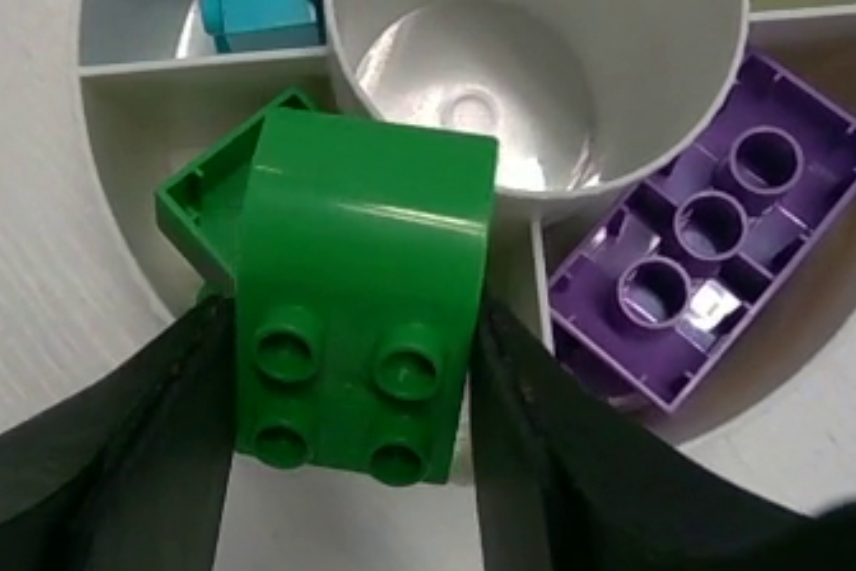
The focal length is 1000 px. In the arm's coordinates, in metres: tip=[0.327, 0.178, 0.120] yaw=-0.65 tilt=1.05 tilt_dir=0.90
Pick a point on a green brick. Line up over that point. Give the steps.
Green brick: at (363, 210)
Spot straight below the gripper: (353, 322)
Error right in the image ≈ 0.001 m
Error up in the image ≈ 0.013 m
Image right, in the arm's axes = (cos(yaw), sin(yaw)) = (cos(-0.65), sin(-0.65)) = (0.796, -0.605)
Image up, in the arm's axes = (-sin(yaw), cos(yaw)) = (0.605, 0.796)
Move = error right × image right + error up × image up = 0.001 × (0.796, -0.605) + 0.013 × (0.605, 0.796) = (0.009, 0.010) m
New position = tip + move = (0.327, 0.178) + (0.009, 0.010) = (0.336, 0.188) m
Distance to move = √(0.009² + 0.010²) = 0.013 m
Lined up before the move (within 0.02 m)? 0.013 < 0.02, so yes
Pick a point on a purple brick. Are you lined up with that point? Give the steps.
Purple brick: at (668, 279)
Spot straight below the gripper: (353, 322)
Error right in the image ≈ 0.058 m
Error up in the image ≈ 0.010 m
Image right, in the arm's axes = (cos(yaw), sin(yaw)) = (cos(-0.65), sin(-0.65)) = (0.796, -0.605)
Image up, in the arm's axes = (-sin(yaw), cos(yaw)) = (0.605, 0.796)
Move = error right × image right + error up × image up = 0.058 × (0.796, -0.605) + 0.010 × (0.605, 0.796) = (0.052, -0.027) m
New position = tip + move = (0.327, 0.178) + (0.052, -0.027) = (0.379, 0.151) m
Distance to move = √(0.052² + (-0.027)²) = 0.059 m
Lined up (within 0.02 m)? 0.059 ≥ 0.02, so no
